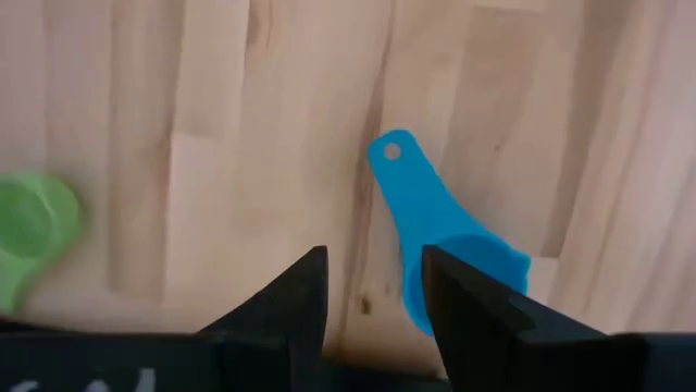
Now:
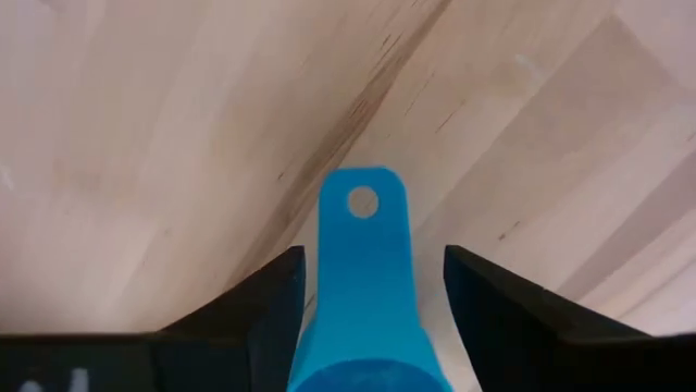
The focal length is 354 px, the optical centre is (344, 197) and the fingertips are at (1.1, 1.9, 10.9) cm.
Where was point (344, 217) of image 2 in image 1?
[385, 162]
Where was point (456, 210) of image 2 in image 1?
[456, 141]
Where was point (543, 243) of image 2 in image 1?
[527, 141]
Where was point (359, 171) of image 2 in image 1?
[384, 136]
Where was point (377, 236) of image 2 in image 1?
[407, 168]
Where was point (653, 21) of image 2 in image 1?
out of view
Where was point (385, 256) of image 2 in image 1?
[417, 180]
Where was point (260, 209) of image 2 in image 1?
[345, 199]
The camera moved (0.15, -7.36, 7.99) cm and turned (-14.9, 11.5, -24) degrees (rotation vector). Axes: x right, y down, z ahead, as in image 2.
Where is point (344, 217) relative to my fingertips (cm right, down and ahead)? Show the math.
Same point in image 1: (385, 162)
Lens distortion: small
Corrected for the turn = (385, 162) rotated by (14.9, -11.5, 24) degrees = (347, 74)
Parallax in y = 74 − 217 = -143 px
Pixels from centre = 74 − 197 = -123 px
Depth = (focal length × move down − pixels from centre × move ahead) / parallax = (354 × (-7.36) − (-123) × 7.99) / (-143) = (-2605.44 − (-982.77)) / (-143) = -1622.67 / (-143) = 11.3 cm
Right of the camera = (x − centre x) × depth / focal length = (344 − 344) × 11.3 / 354 = 0.0 cm
Down from the camera = (y − centre y) × depth / focal length = (217 − 197) × 11.3 / 354 = 0.6 cm
From the fingertips = (right, down, depth) − fingertips = (0.0, 0.6, 11.3) − (1.1, 1.9, 10.9) = (-1.1, -1.3, 0.4) cm
Would the fingertips close on that exact spot? maybe
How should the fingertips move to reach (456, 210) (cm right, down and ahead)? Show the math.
Same point in image 1: (456, 141)
Lens distortion: small
Corrected for the turn = (456, 141) rotated by (14.9, -11.5, 24) degrees = (420, 86)
Parallax in y = 86 − 210 = -124 px
Pixels from centre = 86 − 197 = -111 px
Depth = (focal length × move down − pixels from centre × move ahead) / parallax = (354 × (-7.36) − (-111) × 7.99) / (-124) = (-2605.44 − (-886.89)) / (-124) = -1718.55 / (-124) = 13.9 cm
Right of the camera = (x − centre x) × depth / focal length = (456 − 344) × 13.9 / 354 = 4.4 cm
Down from the camera = (y − centre y) × depth / focal length = (210 − 197) × 13.9 / 354 = 0.5 cm
From the fingertips = (right, down, depth) − fingertips = (4.4, 0.5, 13.9) − (1.1, 1.9, 10.9) = (3.3, -1.4, 3.0) cm
Would the fingertips close on that exact spot? no
